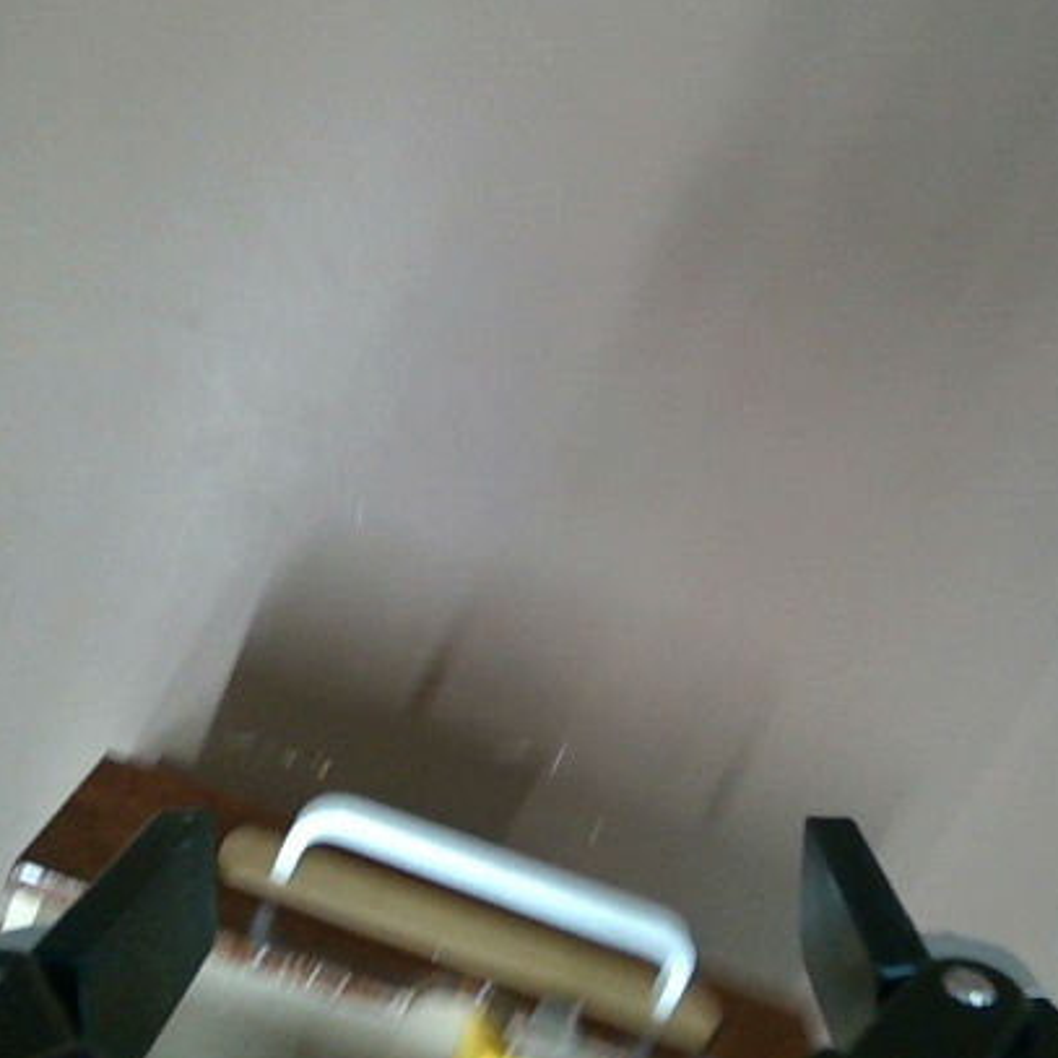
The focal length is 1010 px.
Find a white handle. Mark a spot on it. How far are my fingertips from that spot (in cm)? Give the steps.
Where the fingertips would meet: at (517, 843), depth ≈ 16.4 cm
White handle: at (596, 913), depth ≈ 38.9 cm
Forward = object depth - fingertip depth = 38.9 - 16.4 = 22.5 cm
Right of the fingertips ≈ 1.6 cm
Down from the fingertips ≈ 11.0 cm
Distance = sqrt(forward^2 + right^2 + down^2) = sqrt(22.5^2 + 1.6^2 + 11.0^2) = 25.1 cm
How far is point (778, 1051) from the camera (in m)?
0.411
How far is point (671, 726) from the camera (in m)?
0.534
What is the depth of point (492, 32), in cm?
44.4
